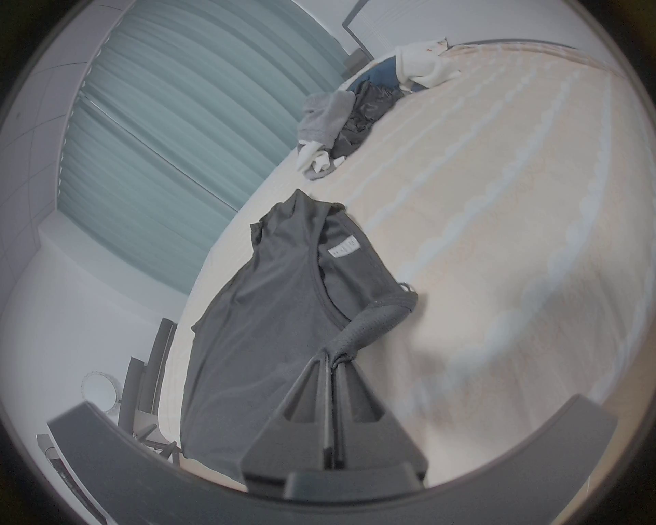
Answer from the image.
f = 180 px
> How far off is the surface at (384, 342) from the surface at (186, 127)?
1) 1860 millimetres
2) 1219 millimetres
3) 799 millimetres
1
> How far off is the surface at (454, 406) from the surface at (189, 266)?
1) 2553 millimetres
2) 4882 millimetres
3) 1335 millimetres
1
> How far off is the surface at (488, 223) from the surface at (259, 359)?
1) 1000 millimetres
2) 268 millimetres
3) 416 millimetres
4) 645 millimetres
2
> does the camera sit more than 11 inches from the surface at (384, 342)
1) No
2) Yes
1
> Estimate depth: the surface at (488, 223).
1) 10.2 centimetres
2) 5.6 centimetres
1
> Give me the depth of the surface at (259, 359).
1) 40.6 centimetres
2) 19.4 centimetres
2
